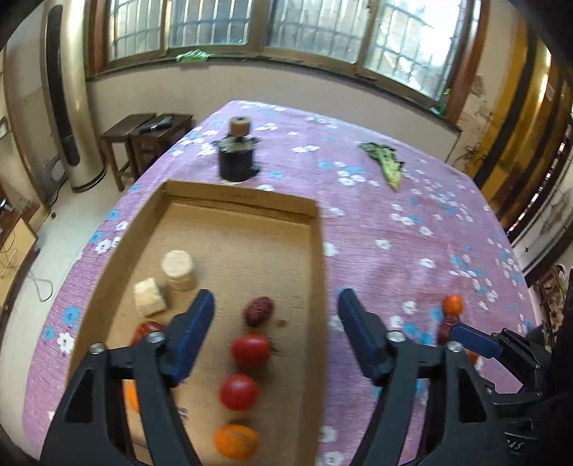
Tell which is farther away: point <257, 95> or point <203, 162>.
point <257, 95>

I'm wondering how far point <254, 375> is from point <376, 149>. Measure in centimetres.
50.9

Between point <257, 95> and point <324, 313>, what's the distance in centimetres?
127.1

